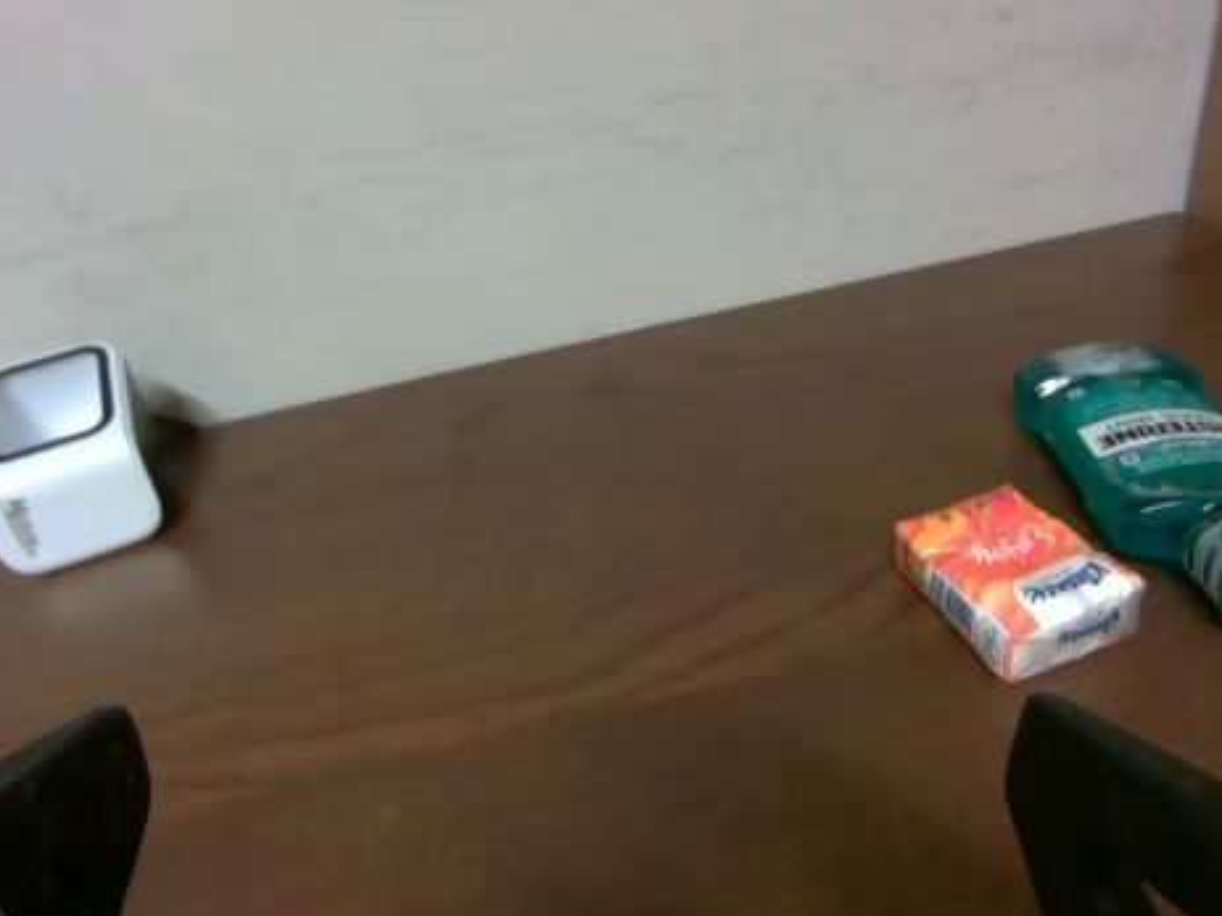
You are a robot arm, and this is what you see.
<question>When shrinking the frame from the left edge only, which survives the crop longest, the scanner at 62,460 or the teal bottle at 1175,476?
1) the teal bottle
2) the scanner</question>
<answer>1)</answer>
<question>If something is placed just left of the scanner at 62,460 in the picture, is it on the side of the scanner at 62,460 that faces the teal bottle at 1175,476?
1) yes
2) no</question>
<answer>2)</answer>
